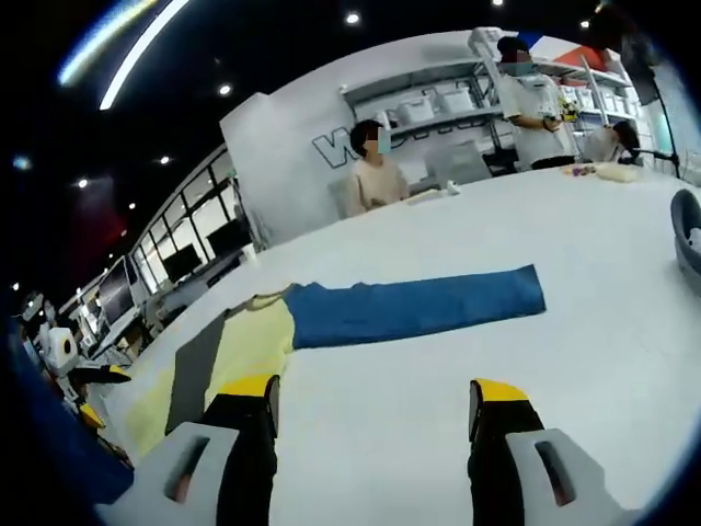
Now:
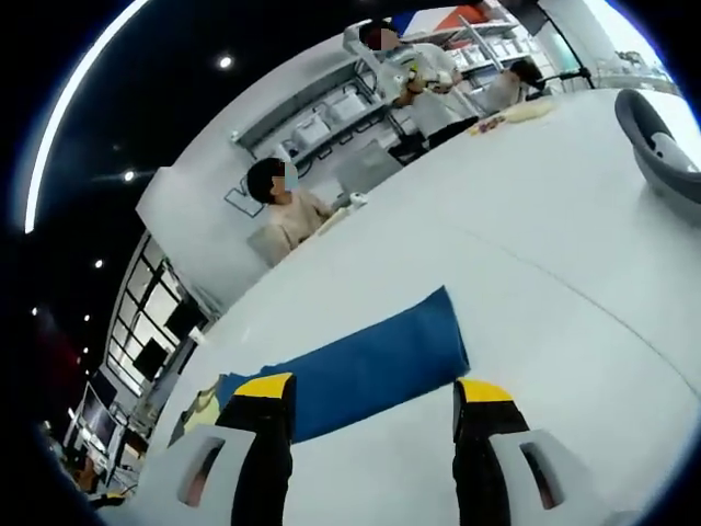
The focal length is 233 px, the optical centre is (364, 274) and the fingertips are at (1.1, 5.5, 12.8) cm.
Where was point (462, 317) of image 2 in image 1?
[544, 285]
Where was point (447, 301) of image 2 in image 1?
[534, 274]
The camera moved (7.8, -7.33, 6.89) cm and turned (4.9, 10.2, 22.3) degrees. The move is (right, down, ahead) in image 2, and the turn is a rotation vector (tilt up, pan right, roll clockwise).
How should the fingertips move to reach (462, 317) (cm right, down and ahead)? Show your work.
In image 1: (544, 285)
Lens distortion: too large to triangulate
Depth by eye ≈ 16.9 cm
Right of the camera ≈ 7.7 cm
Down from the camera ≈ 3.4 cm
From the fingertips = (right, down, depth) - fingertips = (7.7, 3.4, 16.9) - (1.1, 5.5, 12.8) = (6.6, -2.1, 4.1) cm
Would the fingertips close on that exact spot? no
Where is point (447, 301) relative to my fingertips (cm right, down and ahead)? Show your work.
In image 1: (534, 274)
Lens distortion: too large to triangulate
Depth by eye ≈ 19.0 cm
Right of the camera ≈ 7.2 cm
Down from the camera ≈ 2.3 cm
From the fingertips = (right, down, depth) - fingertips = (7.2, 2.3, 19.0) - (1.1, 5.5, 12.8) = (6.1, -3.2, 6.2) cm
Would the fingertips close on that exact spot? no
